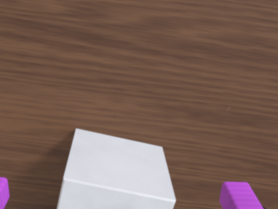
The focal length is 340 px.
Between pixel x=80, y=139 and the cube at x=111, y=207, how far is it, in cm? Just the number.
5.1

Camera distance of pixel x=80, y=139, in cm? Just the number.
20.8

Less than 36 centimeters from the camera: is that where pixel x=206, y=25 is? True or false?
true

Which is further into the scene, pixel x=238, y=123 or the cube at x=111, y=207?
pixel x=238, y=123

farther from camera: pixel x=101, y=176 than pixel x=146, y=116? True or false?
false

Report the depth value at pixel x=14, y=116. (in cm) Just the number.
21.5

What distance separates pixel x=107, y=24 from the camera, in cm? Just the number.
19.8

